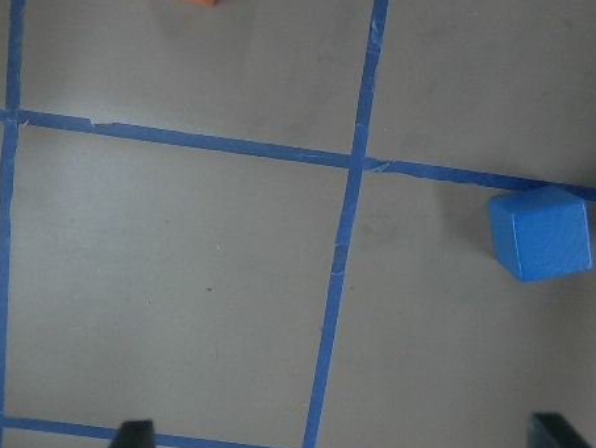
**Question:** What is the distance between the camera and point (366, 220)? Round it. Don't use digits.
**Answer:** forty-five centimetres

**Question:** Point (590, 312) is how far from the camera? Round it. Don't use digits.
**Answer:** forty-seven centimetres

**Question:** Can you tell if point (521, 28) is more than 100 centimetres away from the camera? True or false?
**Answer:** false

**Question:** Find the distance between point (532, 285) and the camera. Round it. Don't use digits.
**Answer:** forty-six centimetres

